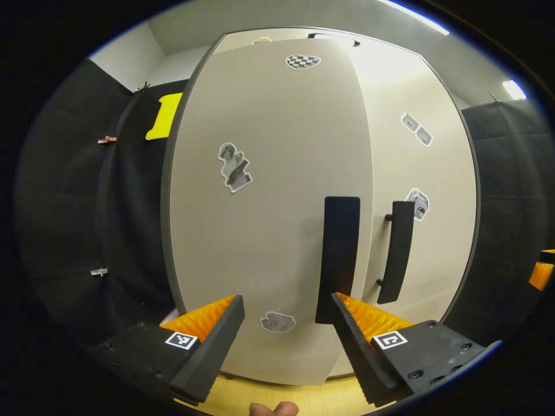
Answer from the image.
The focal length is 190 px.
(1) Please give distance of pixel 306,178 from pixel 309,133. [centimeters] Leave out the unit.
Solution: 5.9
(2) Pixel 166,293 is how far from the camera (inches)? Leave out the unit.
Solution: 27.8
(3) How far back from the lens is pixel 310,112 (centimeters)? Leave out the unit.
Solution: 18.8
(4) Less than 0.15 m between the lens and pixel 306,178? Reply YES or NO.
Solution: NO.
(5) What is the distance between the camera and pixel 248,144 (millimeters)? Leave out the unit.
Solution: 202
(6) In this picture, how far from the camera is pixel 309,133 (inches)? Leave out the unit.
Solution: 7.4
